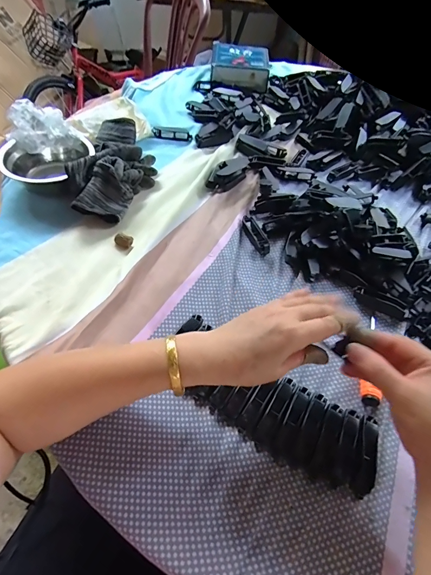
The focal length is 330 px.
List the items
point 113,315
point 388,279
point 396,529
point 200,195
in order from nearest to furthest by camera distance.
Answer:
1. point 396,529
2. point 113,315
3. point 388,279
4. point 200,195

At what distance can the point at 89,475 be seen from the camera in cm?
29.7

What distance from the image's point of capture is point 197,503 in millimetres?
290

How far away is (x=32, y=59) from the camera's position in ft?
6.054

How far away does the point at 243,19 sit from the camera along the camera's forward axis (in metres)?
2.173

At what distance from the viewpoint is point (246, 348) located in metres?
0.266

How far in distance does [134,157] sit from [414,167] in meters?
0.509

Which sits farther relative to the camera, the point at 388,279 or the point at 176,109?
the point at 176,109

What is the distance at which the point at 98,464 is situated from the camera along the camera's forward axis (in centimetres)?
30.2

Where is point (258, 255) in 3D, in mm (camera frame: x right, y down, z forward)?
(62, -46, 475)

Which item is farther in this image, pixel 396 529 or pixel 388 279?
pixel 388 279

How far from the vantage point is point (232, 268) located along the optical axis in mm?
447

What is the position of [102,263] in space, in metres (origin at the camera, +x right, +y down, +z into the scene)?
(-0.156, -0.033, 0.446)

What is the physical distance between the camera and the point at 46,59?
1863 millimetres

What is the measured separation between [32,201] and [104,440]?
1.207ft

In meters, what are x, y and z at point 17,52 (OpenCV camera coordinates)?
(-1.112, -1.316, 1.822)

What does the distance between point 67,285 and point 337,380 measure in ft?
1.156

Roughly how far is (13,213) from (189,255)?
0.900 ft

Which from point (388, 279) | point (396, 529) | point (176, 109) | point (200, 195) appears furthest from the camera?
point (176, 109)

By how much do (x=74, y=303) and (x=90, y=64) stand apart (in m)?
2.206

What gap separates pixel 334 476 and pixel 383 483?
1.91 inches

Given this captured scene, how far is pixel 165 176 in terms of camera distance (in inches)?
22.45
